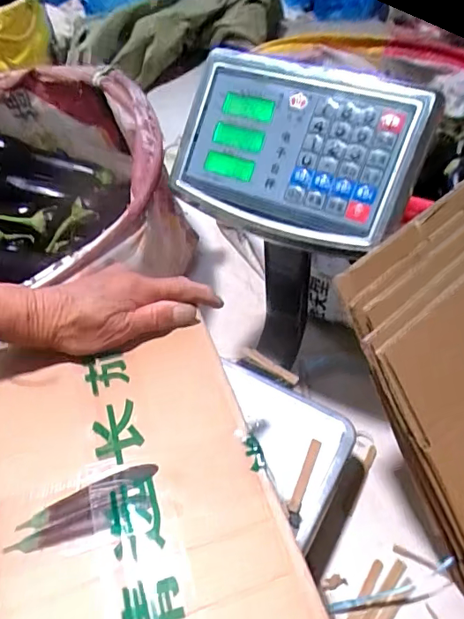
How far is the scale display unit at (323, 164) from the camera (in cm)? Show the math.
Endpoints: (185, 124), (415, 183)
True size ≈ 24.2 cm
Apparent size = √((415 − 185)² + (183 − 124)²) = 237 px
Focal length ≈ 490 px
Distance = focal length × true size / apparent size = 490 × 24.2 / 237 = 50.0 cm
